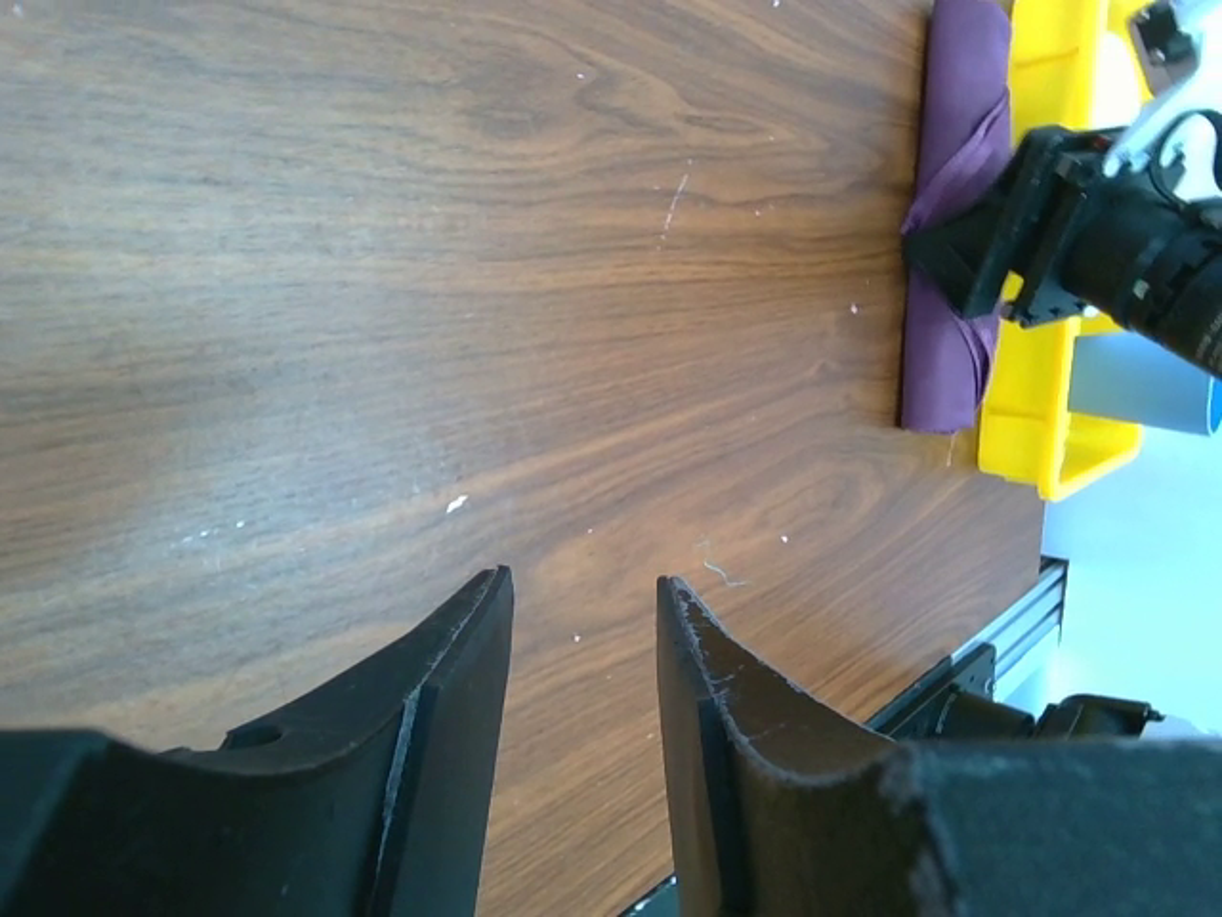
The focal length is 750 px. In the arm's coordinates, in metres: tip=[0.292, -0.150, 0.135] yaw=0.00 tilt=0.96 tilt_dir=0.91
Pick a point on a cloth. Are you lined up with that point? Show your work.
Cloth: pixel (965, 123)
Where the gripper would land if it went straight down: (338, 499)
Offset right in the image ≈ 0.380 m
Offset up in the image ≈ 0.191 m
Image right, in the arm's axes = (cos(yaw), sin(yaw)) = (cos(0.00), sin(0.00)) = (1.000, 0.000)
Image up, in the arm's axes = (-sin(yaw), cos(yaw)) = (0.000, 1.000)
Move = offset right · image right + offset up · image up = 0.380 · (1.000, 0.000) + 0.191 · (0.000, 1.000) = (0.380, 0.191) m
New position = tip + move = (0.292, -0.150) + (0.380, 0.191) = (0.672, 0.041) m
Length of the move = √(0.380² + 0.191²) = 0.425 m
Lined up (within 0.02 m)? 0.425 ≥ 0.02, so no
